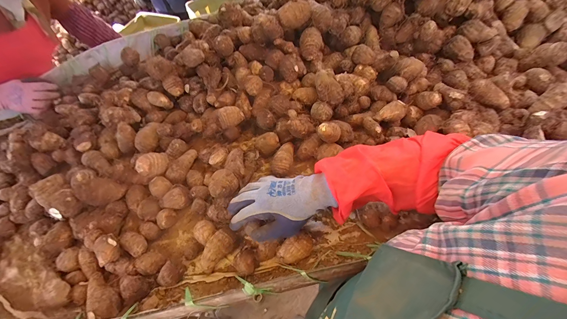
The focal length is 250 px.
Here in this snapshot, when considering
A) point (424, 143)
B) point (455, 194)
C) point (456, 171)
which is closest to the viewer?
point (455, 194)

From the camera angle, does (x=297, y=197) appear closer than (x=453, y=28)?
Yes

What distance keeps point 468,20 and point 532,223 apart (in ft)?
2.127

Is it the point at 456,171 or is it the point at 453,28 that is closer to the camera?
the point at 456,171

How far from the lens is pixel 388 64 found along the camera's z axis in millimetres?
546

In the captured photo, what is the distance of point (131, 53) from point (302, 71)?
1.636ft

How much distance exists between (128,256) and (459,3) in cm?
89.2

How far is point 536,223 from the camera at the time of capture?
162 mm

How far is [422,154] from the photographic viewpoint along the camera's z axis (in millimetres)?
341

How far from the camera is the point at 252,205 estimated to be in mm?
367

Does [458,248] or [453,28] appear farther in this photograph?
[453,28]

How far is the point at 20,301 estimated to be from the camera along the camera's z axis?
447 millimetres

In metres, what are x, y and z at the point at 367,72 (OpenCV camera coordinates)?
(0.191, -0.199, 0.567)

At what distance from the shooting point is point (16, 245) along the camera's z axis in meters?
0.515

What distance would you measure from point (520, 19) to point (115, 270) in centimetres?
105.8

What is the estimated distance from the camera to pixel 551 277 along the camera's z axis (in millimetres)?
147

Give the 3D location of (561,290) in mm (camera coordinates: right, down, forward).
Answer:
(160, 75, 143)

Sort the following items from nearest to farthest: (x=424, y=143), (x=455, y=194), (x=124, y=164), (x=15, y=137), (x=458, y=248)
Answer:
(x=458, y=248)
(x=455, y=194)
(x=424, y=143)
(x=124, y=164)
(x=15, y=137)

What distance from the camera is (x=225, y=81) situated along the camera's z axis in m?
0.596

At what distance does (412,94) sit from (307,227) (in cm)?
37.7

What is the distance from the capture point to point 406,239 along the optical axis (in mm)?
272

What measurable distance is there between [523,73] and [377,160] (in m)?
0.509

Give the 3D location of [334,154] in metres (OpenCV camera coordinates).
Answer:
(0.100, -0.011, 0.491)
